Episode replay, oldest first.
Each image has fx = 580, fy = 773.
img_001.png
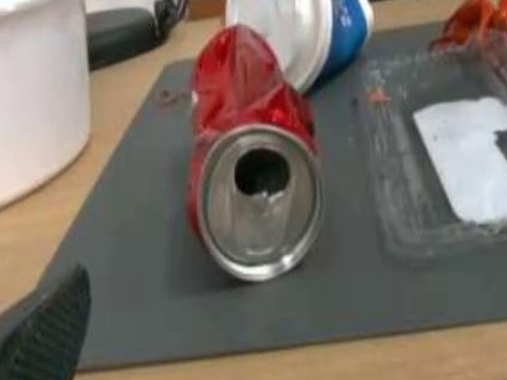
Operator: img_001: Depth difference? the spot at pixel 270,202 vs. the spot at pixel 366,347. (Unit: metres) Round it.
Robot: 0.03
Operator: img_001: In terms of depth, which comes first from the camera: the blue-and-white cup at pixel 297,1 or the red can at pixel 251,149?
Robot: red can
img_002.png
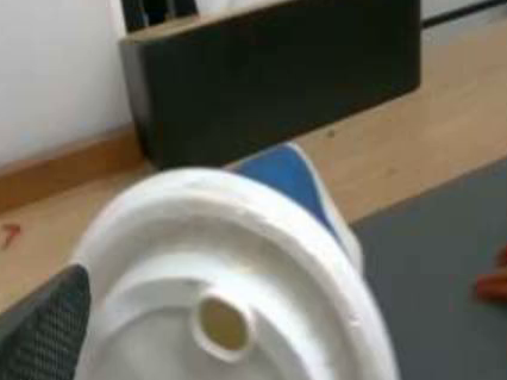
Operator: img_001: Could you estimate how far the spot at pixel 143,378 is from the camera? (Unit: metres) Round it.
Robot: 0.22
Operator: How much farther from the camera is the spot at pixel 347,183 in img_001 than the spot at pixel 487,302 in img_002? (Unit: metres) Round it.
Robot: 0.08
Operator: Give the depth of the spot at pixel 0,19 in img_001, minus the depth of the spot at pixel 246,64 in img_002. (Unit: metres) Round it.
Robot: -0.09
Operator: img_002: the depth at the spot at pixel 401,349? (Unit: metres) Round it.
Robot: 0.23
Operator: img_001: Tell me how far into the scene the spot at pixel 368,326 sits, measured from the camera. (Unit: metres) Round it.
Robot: 0.22
